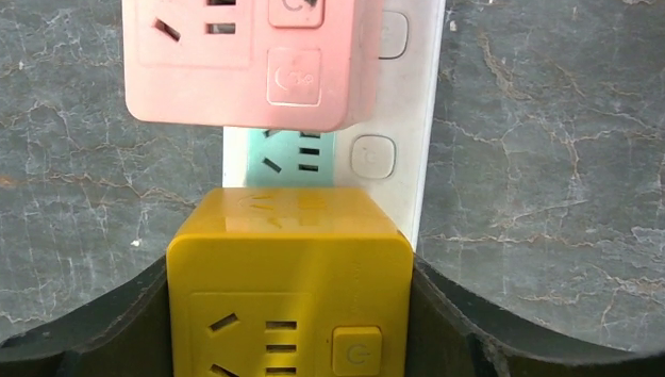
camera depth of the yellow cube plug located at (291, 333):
10.9 cm
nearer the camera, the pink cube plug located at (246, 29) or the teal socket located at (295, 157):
The pink cube plug
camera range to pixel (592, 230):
18.9 cm
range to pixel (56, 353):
5.9 cm
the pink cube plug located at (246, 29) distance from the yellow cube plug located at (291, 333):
7.3 cm
